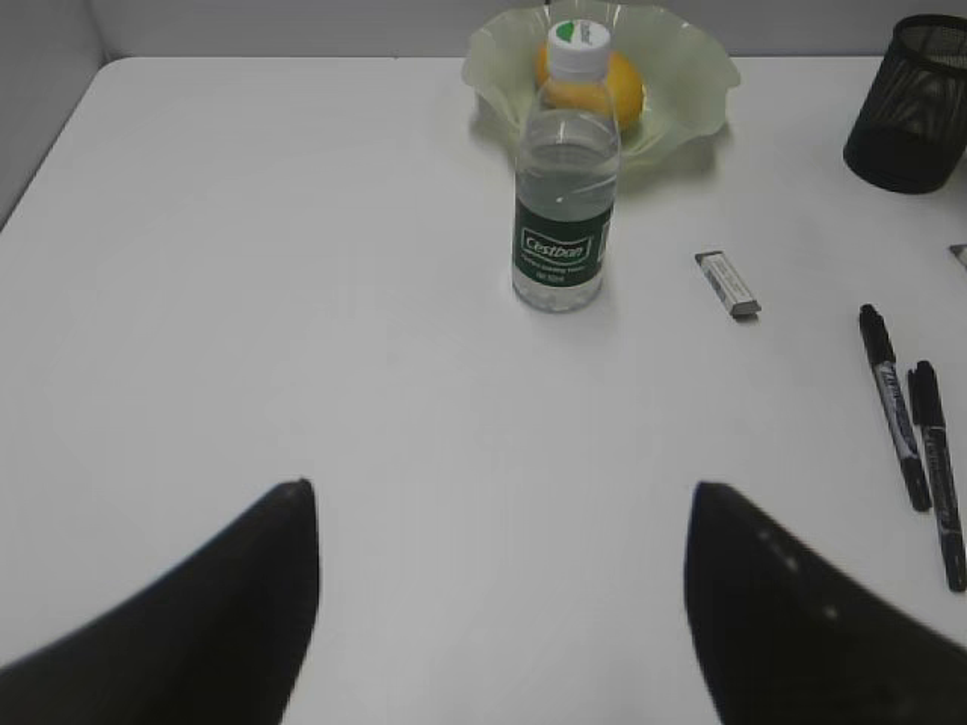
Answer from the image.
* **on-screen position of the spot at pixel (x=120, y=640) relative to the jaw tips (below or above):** below
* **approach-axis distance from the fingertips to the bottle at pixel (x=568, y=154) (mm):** 306
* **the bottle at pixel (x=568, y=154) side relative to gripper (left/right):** right
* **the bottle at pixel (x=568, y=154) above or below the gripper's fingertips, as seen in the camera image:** above
